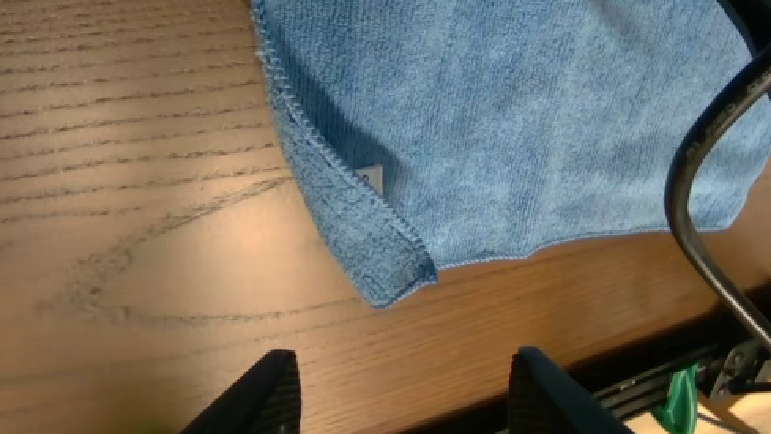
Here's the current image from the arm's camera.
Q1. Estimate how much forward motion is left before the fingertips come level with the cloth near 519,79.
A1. 0.140 m

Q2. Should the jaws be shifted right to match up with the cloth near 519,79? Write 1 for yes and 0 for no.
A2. 1

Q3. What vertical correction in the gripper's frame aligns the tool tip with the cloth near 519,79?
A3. up by 0.020 m

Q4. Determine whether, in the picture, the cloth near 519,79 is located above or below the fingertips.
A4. above

